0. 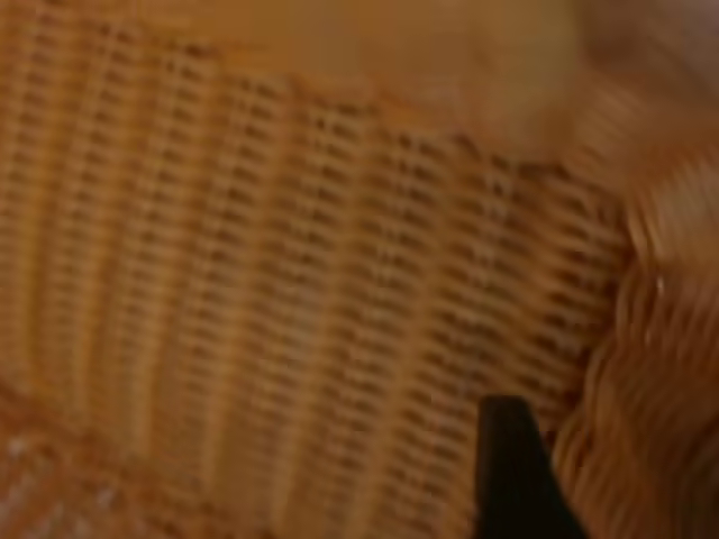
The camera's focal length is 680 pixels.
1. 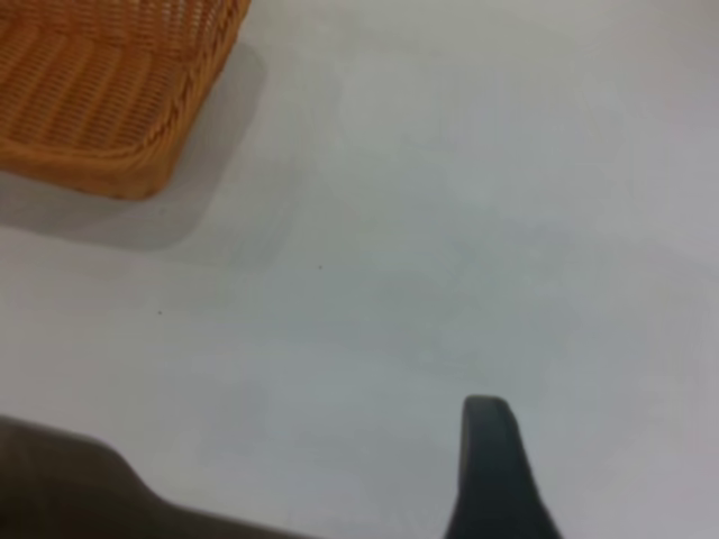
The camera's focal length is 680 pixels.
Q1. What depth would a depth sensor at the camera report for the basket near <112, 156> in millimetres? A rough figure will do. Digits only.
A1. 382

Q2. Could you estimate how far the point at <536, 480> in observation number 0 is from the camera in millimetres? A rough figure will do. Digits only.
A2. 96

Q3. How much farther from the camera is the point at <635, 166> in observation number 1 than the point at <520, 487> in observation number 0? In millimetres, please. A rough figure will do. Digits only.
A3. 431

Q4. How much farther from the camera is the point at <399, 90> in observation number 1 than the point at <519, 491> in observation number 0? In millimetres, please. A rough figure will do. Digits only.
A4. 447

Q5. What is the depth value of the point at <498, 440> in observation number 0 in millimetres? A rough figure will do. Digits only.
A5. 107

